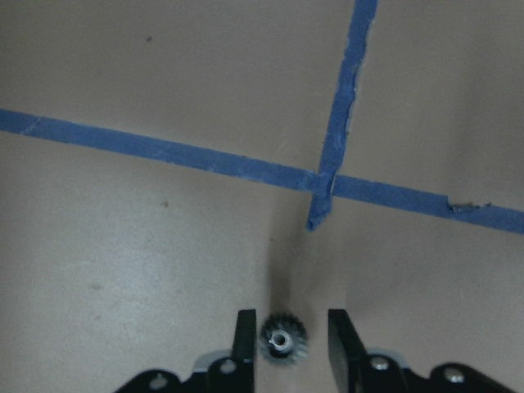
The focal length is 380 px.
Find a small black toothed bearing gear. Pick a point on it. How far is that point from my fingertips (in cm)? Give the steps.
Where the fingertips would meet: at (291, 333), depth: about 16.0 cm
Small black toothed bearing gear: at (282, 340), depth: about 17.7 cm
Forward = object depth - fingertip depth = 17.7 - 16.0 = 1.7 cm
Right of the fingertips: about -0.3 cm
Down from the fingertips: about 0.9 cm
Straight-line distance = sqrt(forward^2 + right^2 + down^2) = sqrt(1.7^2 + (-0.3)^2 + 0.9^2) = 1.9 cm
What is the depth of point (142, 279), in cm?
18.0
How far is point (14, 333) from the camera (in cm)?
18.5
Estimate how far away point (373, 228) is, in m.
0.17
